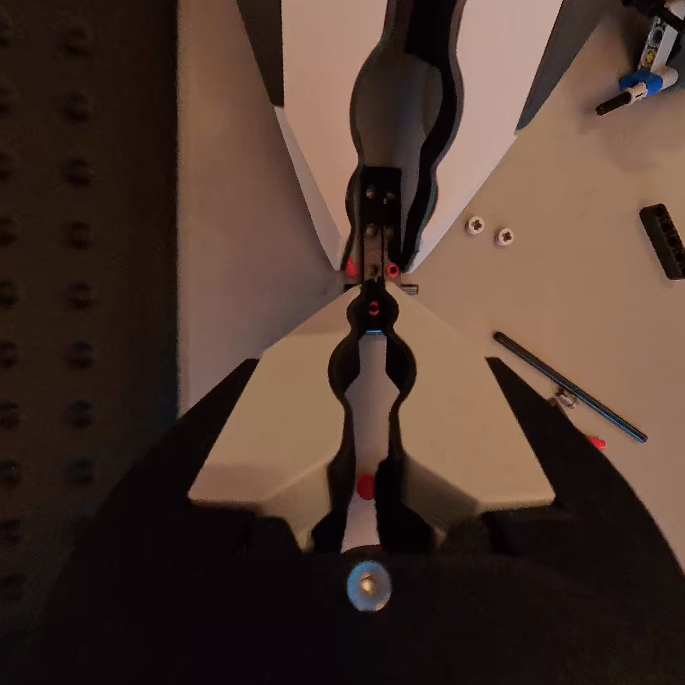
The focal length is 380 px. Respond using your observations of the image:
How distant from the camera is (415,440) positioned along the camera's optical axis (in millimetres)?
74

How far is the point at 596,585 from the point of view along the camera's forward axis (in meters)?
0.052

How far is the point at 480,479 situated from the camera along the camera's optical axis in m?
0.066

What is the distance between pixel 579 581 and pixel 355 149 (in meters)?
0.112

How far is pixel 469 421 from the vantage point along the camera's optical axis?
7.7cm

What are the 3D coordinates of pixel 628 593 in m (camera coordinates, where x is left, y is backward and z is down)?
(-0.040, -0.051, 0.034)

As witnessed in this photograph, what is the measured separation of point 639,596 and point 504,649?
2.3 cm

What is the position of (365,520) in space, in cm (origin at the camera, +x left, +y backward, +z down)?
(-1.3, -18.1, 8.2)

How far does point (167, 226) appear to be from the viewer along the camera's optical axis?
15.6 centimetres

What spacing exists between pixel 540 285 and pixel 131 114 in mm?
183

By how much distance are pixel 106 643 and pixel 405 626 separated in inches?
1.37

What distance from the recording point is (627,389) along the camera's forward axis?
18.0 cm

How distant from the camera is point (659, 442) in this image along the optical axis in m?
0.184

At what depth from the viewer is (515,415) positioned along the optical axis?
78 mm

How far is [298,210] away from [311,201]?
0.037 m

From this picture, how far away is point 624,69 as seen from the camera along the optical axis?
6.34 inches

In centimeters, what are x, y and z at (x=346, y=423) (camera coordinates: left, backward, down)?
(-0.2, -7.9, 1.6)
